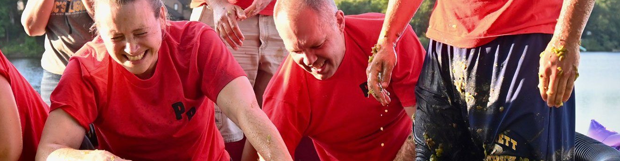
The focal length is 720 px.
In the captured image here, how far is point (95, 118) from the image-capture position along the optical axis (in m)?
2.53

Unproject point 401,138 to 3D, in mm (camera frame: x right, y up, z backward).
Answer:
(370, -236, -2939)

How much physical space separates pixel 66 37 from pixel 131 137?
1228 millimetres

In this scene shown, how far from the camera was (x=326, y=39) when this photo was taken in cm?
259

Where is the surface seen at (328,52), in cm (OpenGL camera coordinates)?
(7, 10, -260)

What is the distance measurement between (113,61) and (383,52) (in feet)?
3.04

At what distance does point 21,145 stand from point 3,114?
15 cm

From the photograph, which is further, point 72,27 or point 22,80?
point 72,27

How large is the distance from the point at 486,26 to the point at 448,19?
183mm

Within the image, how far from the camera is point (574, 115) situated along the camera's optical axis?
2.17 metres

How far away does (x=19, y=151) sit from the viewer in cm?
231

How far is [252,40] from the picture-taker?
351 cm

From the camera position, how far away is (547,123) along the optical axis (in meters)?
2.07

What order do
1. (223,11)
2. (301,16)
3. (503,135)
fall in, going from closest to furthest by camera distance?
(503,135)
(301,16)
(223,11)

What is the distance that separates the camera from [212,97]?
2453mm

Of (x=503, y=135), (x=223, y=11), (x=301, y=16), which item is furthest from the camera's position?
(x=223, y=11)

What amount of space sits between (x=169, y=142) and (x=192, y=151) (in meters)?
0.10

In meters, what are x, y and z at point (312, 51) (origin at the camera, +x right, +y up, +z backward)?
(0.01, 0.10, -2.56)

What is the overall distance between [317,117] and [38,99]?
41.6 inches

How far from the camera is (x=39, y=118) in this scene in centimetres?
257

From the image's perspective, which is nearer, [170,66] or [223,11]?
[170,66]

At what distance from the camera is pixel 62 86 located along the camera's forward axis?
236cm
